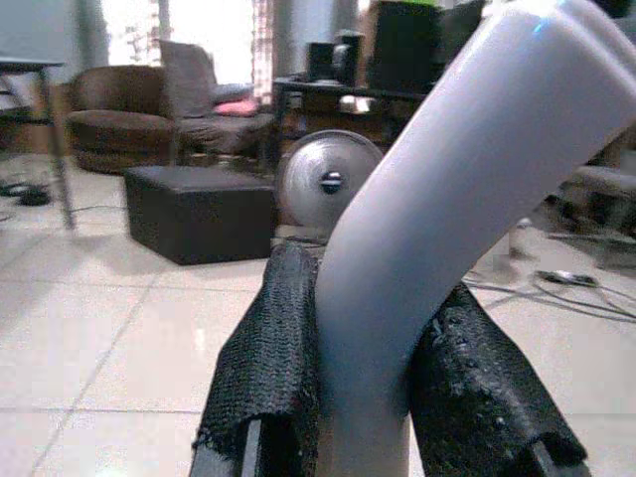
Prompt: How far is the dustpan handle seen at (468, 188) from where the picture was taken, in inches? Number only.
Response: 2.4

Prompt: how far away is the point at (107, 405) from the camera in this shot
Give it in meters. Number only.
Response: 0.845

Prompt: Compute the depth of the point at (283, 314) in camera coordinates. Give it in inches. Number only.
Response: 2.6

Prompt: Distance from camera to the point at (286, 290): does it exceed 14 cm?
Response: No.

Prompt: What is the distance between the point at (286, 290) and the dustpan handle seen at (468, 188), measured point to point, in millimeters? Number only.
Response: 35

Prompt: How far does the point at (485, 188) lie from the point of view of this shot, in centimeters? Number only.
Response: 6.1

